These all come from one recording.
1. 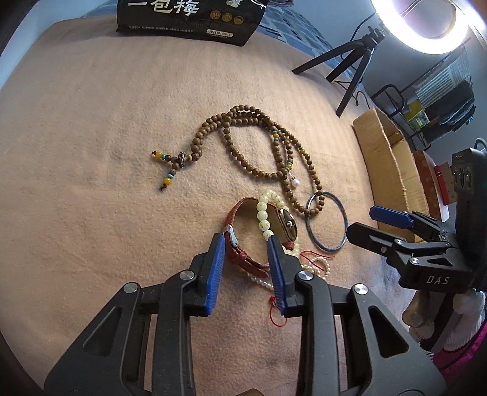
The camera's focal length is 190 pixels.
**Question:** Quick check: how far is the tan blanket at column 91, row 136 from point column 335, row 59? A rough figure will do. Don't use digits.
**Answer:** Eighty-four centimetres.

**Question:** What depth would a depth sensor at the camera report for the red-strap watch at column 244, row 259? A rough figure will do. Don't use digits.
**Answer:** Thirteen centimetres.

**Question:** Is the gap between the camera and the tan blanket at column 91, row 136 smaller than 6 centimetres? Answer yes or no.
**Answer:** No.

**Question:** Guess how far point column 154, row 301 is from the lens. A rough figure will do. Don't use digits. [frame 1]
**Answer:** Six centimetres.

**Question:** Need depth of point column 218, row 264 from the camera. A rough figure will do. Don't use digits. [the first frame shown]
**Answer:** Nine centimetres.

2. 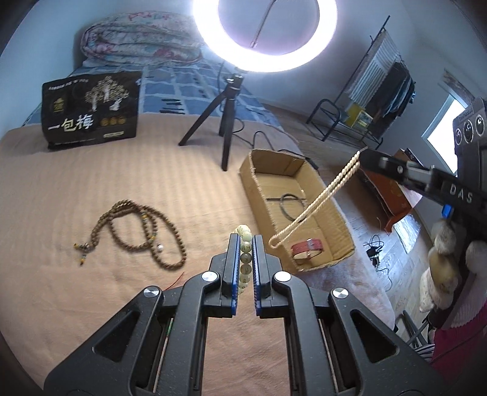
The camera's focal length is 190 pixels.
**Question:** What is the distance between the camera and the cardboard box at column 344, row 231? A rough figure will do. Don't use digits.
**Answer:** Thirty-four centimetres.

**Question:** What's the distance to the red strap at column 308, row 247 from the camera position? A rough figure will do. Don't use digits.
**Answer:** Twenty-eight centimetres.

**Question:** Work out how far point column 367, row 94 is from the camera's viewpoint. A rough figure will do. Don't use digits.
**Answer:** One hundred fifty-five centimetres.

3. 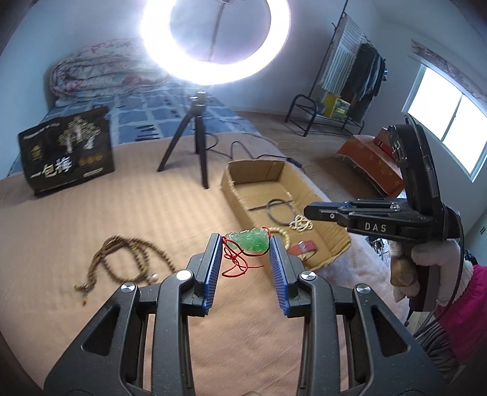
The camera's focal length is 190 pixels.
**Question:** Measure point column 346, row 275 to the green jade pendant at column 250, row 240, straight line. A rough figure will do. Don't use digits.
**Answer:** Thirty-three centimetres.

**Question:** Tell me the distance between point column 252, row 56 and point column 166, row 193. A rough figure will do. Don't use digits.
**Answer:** Thirty-two centimetres.

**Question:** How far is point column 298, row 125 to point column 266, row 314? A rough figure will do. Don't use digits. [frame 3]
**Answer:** Two hundred five centimetres.

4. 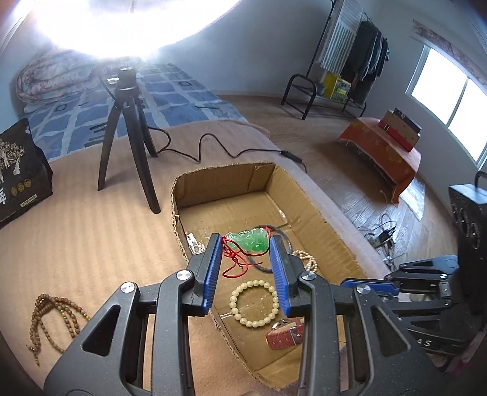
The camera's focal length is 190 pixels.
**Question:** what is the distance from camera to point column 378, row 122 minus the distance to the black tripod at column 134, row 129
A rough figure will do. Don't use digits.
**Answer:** One hundred twenty centimetres.

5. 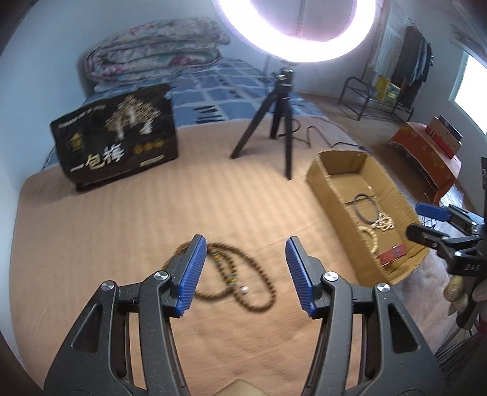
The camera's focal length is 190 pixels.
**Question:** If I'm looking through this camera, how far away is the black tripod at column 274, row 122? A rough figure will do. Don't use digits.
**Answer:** Thirty-nine centimetres.

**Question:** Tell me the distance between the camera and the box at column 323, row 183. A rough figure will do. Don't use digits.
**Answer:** Thirty centimetres.

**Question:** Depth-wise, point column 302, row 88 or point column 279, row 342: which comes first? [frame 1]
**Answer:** Point column 279, row 342.

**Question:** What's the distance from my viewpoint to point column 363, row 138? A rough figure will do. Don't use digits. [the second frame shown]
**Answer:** Two hundred fifty-nine centimetres.

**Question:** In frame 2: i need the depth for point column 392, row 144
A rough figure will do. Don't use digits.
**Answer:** Two hundred twenty-one centimetres.

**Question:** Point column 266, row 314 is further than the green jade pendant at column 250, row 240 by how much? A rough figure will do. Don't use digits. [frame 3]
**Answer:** Twelve centimetres.

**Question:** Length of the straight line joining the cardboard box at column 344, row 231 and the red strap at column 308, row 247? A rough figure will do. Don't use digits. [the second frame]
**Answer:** Thirteen centimetres.

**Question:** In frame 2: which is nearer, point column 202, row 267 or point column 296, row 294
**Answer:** Point column 296, row 294.

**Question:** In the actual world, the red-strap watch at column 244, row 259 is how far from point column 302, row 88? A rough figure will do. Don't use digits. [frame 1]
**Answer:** Thirty centimetres.

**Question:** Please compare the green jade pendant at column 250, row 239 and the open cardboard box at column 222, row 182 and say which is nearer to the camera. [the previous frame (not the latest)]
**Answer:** The green jade pendant.

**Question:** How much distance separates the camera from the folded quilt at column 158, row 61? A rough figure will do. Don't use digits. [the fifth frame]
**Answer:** Sixty-nine centimetres.

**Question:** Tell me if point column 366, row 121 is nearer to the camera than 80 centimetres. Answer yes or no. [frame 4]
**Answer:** No.

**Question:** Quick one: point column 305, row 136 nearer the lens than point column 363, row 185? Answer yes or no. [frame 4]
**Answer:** No.

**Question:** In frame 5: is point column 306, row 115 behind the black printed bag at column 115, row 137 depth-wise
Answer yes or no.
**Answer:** Yes.

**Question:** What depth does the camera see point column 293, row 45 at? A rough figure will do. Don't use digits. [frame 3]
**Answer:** One hundred fifty centimetres.

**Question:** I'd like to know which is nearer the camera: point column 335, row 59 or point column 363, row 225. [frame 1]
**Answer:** Point column 363, row 225.

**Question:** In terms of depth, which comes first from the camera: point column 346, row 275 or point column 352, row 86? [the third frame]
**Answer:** Point column 346, row 275.

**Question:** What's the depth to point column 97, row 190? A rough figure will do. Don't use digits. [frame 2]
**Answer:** Twenty-five centimetres.

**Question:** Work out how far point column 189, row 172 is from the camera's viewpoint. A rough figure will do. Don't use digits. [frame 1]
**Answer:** Fifteen centimetres.

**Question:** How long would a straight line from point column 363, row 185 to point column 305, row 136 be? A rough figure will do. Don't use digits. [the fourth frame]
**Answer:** Fifty-seven centimetres.

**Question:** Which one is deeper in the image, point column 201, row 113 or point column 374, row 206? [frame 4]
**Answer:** Point column 374, row 206.

